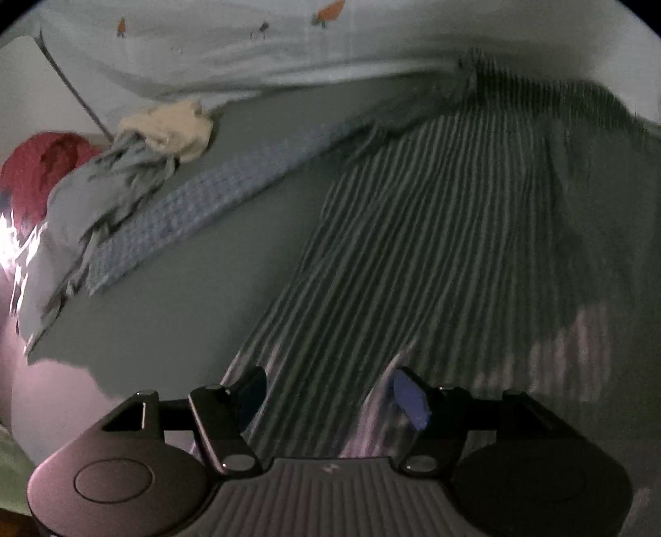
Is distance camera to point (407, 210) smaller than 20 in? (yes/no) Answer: yes
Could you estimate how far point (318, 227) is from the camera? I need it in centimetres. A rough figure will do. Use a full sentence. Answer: The z-distance from the camera to point (318, 227) is 26 cm.
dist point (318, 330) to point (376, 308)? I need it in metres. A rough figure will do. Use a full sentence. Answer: The segment joining point (318, 330) and point (376, 308) has a length of 0.04 m.
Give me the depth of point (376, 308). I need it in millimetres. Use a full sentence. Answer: Point (376, 308) lies at roughly 204 mm from the camera.
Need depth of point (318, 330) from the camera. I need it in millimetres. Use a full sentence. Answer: From the lens, point (318, 330) is about 202 mm away.
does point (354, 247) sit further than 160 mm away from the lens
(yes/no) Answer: yes
